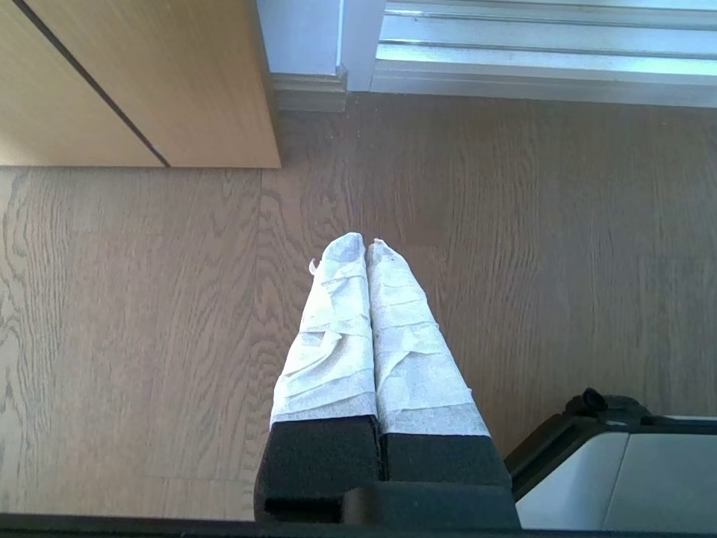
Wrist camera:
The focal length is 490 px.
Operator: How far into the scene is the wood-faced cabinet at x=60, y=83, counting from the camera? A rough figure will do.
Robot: Approx. 42 cm.
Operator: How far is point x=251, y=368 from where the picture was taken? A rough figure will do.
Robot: Approx. 64 cm.
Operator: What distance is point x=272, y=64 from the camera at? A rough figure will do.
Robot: Approx. 59 cm.
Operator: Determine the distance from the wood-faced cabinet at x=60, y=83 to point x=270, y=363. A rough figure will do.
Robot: Approx. 40 cm.
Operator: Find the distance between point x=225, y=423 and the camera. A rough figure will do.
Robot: Approx. 62 cm.
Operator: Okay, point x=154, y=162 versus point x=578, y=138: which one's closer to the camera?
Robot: Point x=154, y=162.
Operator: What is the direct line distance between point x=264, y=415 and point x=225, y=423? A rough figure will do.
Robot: Approx. 5 cm.
